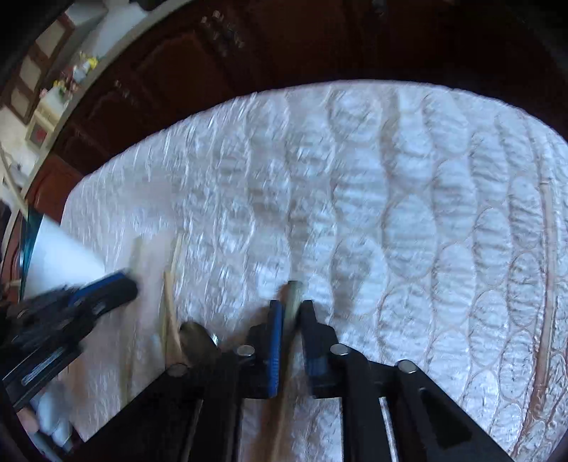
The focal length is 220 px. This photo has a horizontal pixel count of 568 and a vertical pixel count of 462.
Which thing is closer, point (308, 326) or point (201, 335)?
point (308, 326)

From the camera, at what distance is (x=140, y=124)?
24.51 inches

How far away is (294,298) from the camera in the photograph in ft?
0.39

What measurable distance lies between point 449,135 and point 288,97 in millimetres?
103

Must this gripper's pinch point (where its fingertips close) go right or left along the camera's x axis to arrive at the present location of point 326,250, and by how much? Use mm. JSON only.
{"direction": "right", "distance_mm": 22}

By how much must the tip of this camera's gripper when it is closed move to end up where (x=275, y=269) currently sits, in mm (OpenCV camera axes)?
(-7, -26, 4)

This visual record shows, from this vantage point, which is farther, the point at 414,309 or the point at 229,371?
the point at 414,309

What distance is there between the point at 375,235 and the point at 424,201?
0.03 metres

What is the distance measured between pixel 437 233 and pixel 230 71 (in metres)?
0.70

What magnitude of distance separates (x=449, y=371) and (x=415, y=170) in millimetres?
112

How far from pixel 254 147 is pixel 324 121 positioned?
48mm

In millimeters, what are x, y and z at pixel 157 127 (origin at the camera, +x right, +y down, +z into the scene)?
(-511, -498, 657)

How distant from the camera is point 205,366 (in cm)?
6.8

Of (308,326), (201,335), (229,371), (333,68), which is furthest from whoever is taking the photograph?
(333,68)

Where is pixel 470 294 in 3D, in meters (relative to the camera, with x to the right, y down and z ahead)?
(0.102, 0.023, 0.088)

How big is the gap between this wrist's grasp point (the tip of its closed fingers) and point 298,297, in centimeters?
1.6

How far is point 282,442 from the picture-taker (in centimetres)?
9.3

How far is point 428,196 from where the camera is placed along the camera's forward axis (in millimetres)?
98

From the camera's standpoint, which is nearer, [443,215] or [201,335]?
[443,215]

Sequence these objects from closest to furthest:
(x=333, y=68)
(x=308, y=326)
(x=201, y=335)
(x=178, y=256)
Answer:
1. (x=308, y=326)
2. (x=201, y=335)
3. (x=178, y=256)
4. (x=333, y=68)

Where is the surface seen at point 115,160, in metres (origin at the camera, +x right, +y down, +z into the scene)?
(-0.212, -0.114, 0.193)

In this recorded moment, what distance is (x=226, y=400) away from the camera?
2.05 inches

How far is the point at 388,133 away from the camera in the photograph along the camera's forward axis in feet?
0.33

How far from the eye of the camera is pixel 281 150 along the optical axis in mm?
125

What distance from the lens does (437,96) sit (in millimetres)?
84

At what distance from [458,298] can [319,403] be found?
95mm

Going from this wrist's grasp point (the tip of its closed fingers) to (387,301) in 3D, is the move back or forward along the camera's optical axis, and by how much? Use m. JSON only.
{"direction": "back", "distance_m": 0.023}
